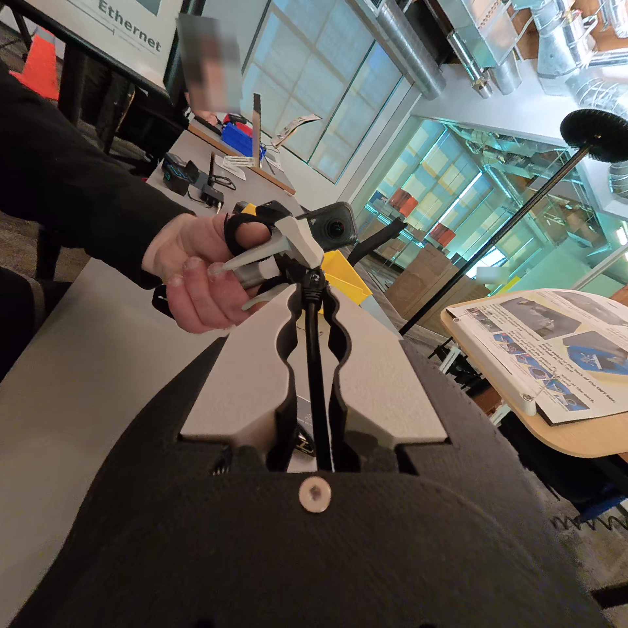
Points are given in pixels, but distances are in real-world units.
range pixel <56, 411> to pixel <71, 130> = 0.3 metres.
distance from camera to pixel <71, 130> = 0.3 metres.
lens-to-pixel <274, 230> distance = 0.2 metres.
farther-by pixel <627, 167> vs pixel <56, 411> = 2.3 metres.
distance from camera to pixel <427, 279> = 3.5 metres.
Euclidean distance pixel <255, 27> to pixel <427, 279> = 4.3 metres.
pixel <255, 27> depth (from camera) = 3.7 metres.
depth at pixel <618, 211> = 3.1 metres.
